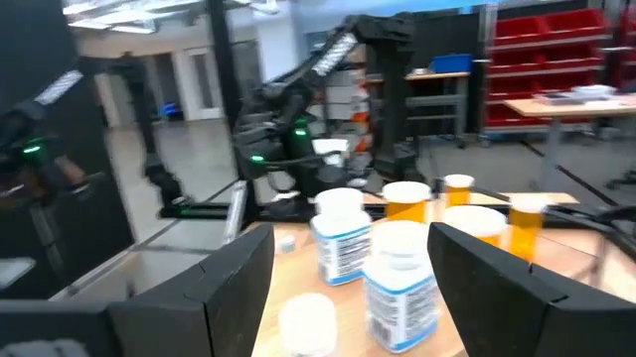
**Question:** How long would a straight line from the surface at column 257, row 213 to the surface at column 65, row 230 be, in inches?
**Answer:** 72.1 in

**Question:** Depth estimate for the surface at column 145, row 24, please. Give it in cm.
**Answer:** 483.1 cm

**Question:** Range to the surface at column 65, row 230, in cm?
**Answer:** 193.4 cm

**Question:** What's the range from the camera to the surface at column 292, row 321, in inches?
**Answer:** 7.4 in

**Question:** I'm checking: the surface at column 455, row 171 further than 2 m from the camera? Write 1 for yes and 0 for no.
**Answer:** 1

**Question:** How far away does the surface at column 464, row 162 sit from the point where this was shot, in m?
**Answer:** 3.567 m

